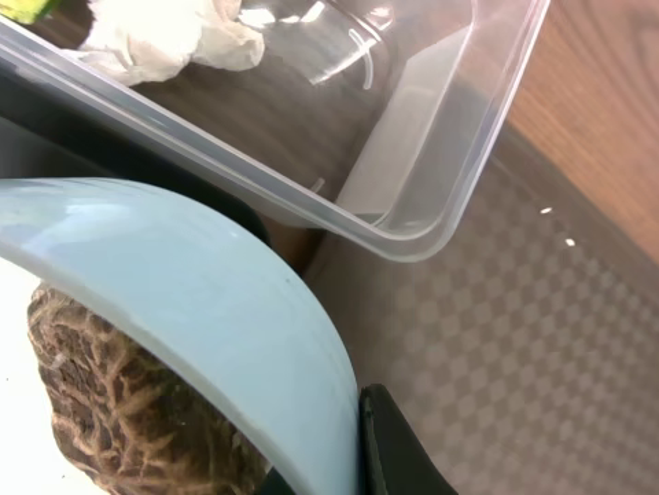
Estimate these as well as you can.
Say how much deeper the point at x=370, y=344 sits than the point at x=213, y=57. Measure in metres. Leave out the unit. 0.053
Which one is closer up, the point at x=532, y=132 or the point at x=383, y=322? point at x=383, y=322
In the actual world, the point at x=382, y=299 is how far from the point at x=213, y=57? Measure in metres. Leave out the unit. 0.141
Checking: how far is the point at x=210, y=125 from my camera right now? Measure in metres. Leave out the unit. 0.206
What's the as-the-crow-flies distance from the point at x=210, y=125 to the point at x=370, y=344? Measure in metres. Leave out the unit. 0.135
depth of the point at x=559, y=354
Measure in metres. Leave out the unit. 0.290
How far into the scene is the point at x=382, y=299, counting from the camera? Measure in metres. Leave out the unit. 0.239
